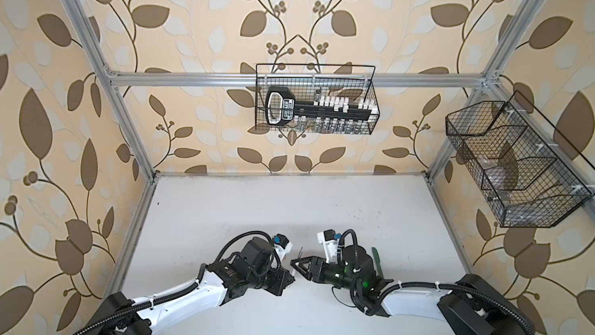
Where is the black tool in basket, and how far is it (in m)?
(282, 109), 0.853 m
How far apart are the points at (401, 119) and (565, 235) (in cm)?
56.7
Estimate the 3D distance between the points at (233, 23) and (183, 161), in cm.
57.0
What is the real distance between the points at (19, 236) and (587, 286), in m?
1.25
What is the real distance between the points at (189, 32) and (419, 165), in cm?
98.0
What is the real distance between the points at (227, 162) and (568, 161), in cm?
102.0
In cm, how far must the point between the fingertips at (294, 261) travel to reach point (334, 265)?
12.4
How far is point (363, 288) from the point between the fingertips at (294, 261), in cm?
21.9
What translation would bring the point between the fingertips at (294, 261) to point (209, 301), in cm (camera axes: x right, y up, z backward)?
-18.5, -1.8, 29.3
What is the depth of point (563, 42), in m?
0.71
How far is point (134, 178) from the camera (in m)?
1.16
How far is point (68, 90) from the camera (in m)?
0.79
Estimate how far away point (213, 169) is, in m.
1.24
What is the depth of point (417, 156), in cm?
118.8
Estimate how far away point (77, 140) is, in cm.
82.8
